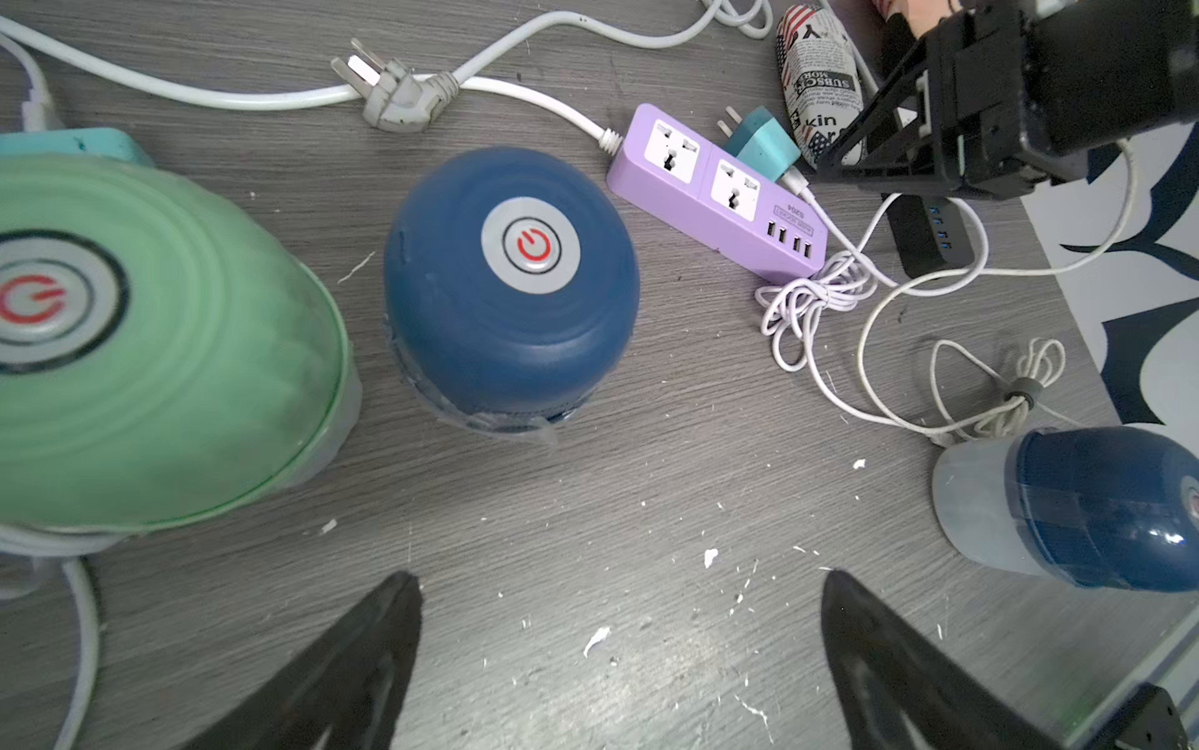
wondering how long the purple power strip is
Options: 255 mm | 156 mm
156 mm
